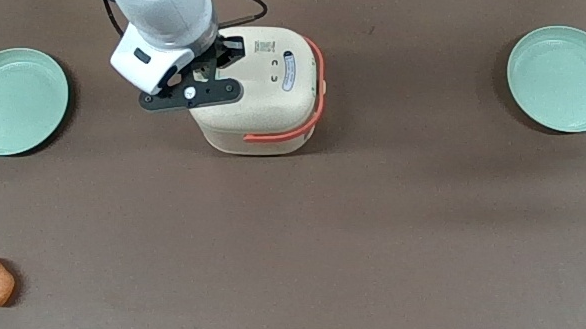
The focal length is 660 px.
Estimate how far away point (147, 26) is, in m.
0.640
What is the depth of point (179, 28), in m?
0.659
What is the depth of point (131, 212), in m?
1.092
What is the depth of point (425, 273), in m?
1.042
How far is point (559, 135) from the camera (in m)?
1.117
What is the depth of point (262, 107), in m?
0.950
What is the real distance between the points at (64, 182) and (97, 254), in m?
0.138
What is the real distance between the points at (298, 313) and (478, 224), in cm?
32.2
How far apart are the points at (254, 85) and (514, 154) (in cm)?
46.9
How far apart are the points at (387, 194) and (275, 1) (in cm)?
41.1
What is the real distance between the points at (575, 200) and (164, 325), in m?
0.691
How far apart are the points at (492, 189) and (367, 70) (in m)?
0.293
